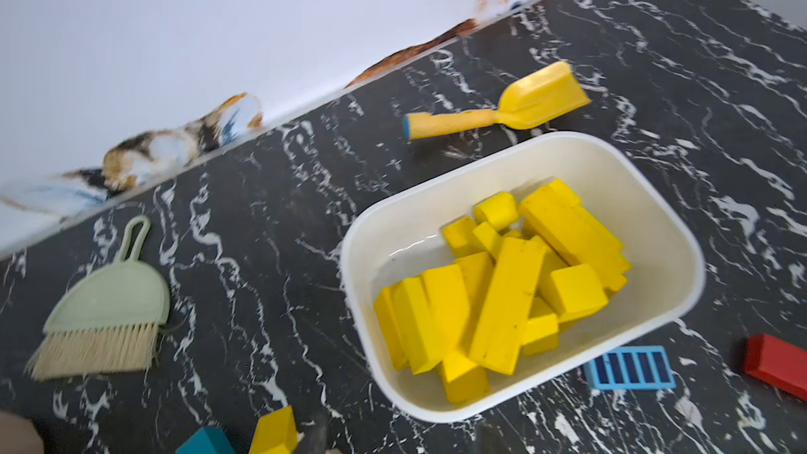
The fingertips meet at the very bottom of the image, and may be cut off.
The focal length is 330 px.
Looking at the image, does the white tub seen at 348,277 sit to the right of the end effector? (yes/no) no
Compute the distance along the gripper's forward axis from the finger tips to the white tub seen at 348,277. 153 mm
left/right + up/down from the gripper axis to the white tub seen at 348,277 40 mm left, 36 mm down
